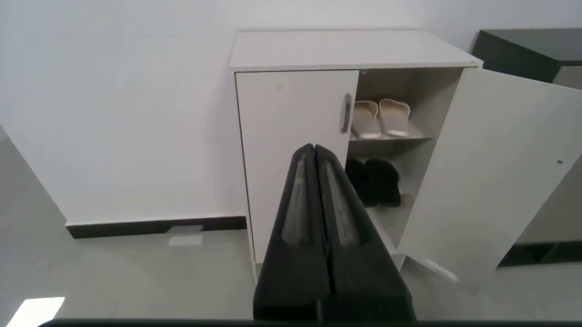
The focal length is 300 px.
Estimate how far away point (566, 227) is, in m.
1.016
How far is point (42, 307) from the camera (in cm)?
95.0
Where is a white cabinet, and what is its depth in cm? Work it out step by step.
Pixel: (356, 50)
Opposite edges: (241, 134), (562, 175)
Size in the image = √((562 − 241)² + (175 − 134)²) = 324 px
Real size ≈ 69.5 cm
Distance from the camera = focal length × real size ÷ size in the image = 300 × 69.5 ÷ 324 = 64.4 cm
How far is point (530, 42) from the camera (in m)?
0.736
